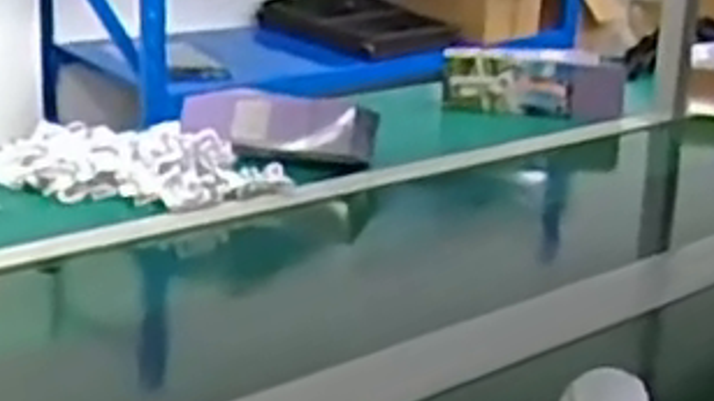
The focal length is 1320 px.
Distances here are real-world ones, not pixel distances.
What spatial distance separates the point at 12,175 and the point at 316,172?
1.195 feet

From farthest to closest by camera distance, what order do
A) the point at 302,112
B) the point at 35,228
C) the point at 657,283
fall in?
the point at 657,283
the point at 302,112
the point at 35,228

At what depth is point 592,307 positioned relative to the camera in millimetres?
1594

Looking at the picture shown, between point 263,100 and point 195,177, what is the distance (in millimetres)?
208

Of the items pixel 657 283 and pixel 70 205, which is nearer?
pixel 70 205

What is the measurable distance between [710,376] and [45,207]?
27.68 inches

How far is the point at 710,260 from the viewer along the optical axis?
1.678m

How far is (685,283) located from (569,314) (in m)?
0.251

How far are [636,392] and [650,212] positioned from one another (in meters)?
1.254

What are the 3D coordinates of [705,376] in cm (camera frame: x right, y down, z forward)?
(33.3, 16.8, 124.9)

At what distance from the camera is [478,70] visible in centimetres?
195.3

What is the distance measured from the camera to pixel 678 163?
2052 mm

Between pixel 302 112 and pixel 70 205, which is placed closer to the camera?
pixel 70 205

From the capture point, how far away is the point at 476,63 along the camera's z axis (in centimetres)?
195.7

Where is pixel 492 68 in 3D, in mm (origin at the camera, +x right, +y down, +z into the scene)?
(200, -195, 1942)

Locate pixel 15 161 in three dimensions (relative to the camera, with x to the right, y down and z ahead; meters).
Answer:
(-0.376, -0.043, 1.465)

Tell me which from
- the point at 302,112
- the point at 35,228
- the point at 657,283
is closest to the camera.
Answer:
the point at 35,228

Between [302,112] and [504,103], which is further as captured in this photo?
[504,103]

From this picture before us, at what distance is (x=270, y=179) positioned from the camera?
1.474 meters

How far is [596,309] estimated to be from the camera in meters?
1.591

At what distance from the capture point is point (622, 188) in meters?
2.080

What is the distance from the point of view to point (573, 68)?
192.8 centimetres

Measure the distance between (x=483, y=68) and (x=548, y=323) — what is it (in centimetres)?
47.5
